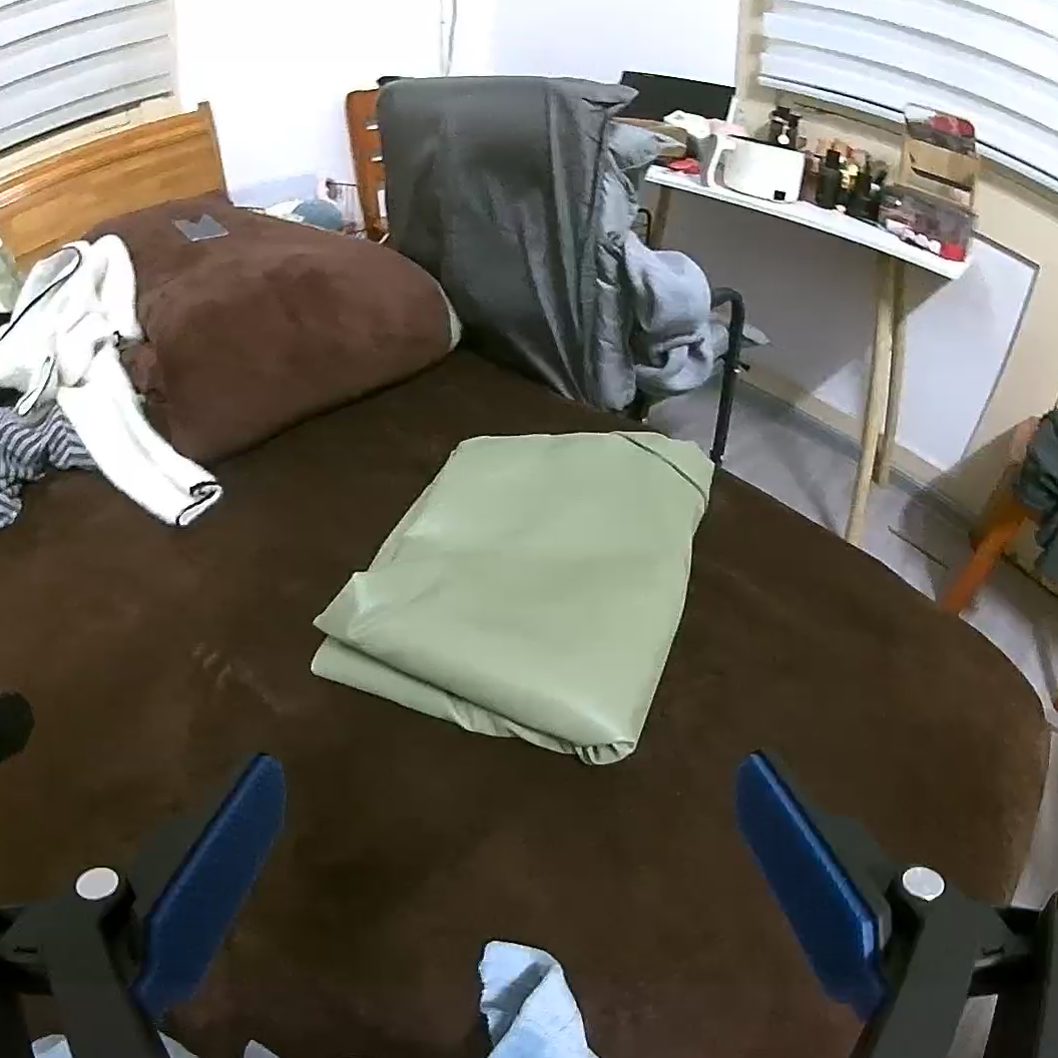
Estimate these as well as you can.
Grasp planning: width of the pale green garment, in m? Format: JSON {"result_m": 0.263}
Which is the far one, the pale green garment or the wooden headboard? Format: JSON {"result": "wooden headboard"}
